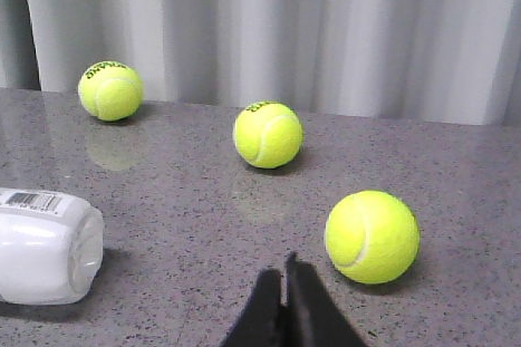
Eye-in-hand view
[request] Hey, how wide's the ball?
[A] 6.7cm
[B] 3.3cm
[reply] [A]
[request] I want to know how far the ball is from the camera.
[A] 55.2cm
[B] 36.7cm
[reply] [B]
